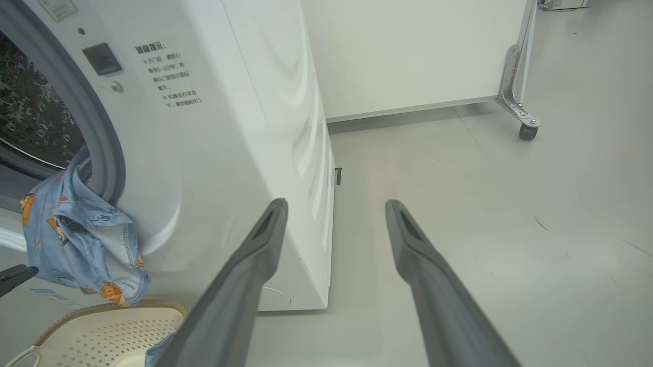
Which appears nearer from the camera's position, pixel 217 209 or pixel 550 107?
pixel 217 209

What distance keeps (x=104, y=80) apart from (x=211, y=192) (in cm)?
12.6

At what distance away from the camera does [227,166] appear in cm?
23.1

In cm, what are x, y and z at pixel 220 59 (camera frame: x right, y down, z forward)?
(-7.5, -8.8, 18.0)

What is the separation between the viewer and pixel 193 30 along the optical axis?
0.16 m

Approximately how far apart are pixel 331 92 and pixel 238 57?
611mm

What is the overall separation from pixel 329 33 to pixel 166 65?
2.019 feet

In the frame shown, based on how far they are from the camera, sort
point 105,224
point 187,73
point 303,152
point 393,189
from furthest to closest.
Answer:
point 393,189 → point 303,152 → point 105,224 → point 187,73

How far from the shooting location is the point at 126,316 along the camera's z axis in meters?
0.40

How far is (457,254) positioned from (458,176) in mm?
243

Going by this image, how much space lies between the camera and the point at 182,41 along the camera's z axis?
0.16 metres

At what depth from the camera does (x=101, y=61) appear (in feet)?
0.61

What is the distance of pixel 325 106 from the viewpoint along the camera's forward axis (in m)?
0.81

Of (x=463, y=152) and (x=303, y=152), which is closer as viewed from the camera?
(x=303, y=152)

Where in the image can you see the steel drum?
(30, 117)

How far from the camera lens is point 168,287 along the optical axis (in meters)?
0.40

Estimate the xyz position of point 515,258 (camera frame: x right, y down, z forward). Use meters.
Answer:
(0.365, 0.148, 0.470)

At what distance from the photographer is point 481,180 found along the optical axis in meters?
0.64
